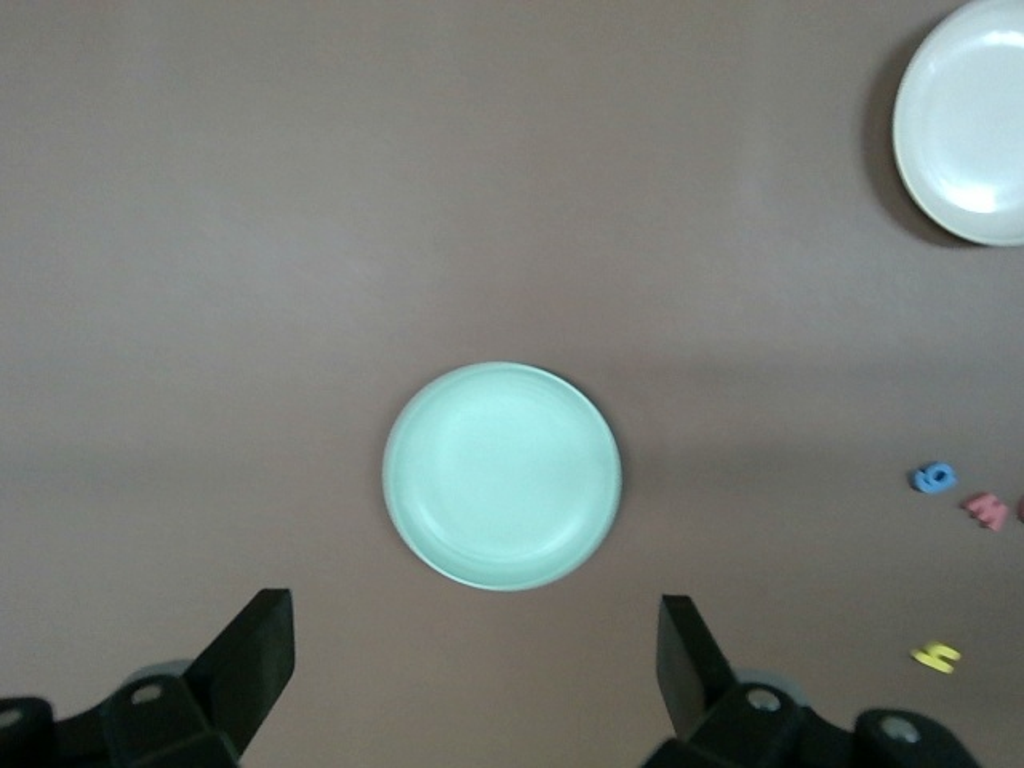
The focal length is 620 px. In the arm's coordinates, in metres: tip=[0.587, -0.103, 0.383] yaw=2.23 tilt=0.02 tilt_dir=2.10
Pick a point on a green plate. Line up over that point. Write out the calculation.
Green plate: pixel (501, 476)
Where the gripper would land: (498, 422)
Gap right in the image ~ 0.002 m
Gap up in the image ~ -0.048 m
Image right, in the arm's axes = (cos(yaw), sin(yaw)) = (cos(2.23), sin(2.23)) = (-0.612, 0.790)
Image up, in the arm's axes = (-sin(yaw), cos(yaw)) = (-0.790, -0.612)
Move = gap right * image right + gap up * image up = 0.002 * (-0.612, 0.790) + (-0.048) * (-0.790, -0.612) = (0.037, 0.031) m
Target = tip + move = (0.587, -0.103) + (0.037, 0.031) = (0.624, -0.072) m
Distance to move = sqrt(0.037**2 + 0.031**2) = 0.048 m
Lined up to begin with (within 0.02 m)? 0.048 >= 0.02, so no
